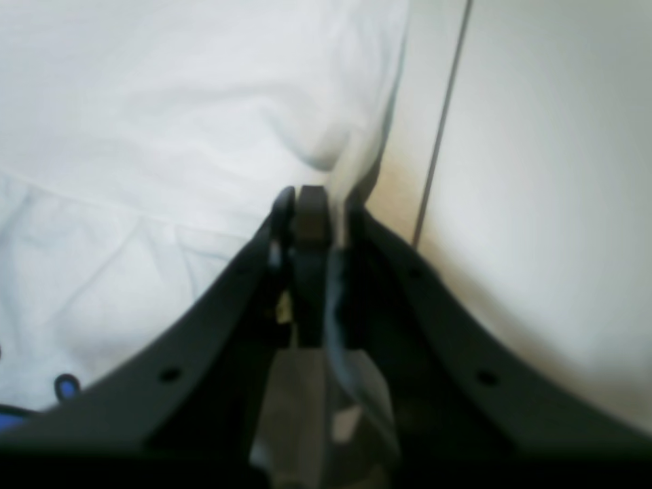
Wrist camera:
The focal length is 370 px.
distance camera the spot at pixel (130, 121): 5.3 inches
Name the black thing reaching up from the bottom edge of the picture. a robot gripper
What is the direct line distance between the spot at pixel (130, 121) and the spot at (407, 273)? 4.6 inches
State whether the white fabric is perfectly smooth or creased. creased
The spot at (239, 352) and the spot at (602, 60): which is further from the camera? the spot at (602, 60)
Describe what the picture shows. A black gripper reaches in from the bottom and meets a piece of white fabric lying on a pale surface with a dark seam line.
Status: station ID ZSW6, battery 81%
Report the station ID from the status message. ZSW6
